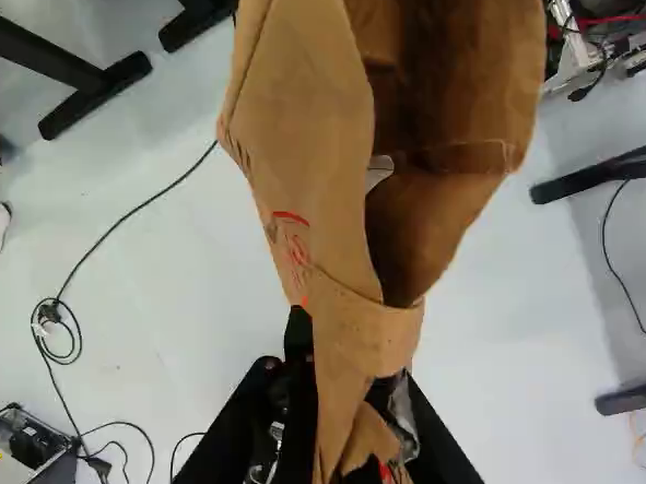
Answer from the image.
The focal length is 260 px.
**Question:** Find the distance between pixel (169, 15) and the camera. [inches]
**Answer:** Close to 41.0 inches.

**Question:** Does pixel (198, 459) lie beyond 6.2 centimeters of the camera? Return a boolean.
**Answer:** True

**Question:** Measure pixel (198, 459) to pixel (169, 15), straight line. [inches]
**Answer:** Best guess: 57.4 inches.

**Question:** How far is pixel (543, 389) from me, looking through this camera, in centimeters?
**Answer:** It's 97.6 centimeters away.

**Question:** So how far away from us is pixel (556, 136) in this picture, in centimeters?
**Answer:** Close to 88.7 centimeters.

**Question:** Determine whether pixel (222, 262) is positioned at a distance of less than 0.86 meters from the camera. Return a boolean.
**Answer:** False

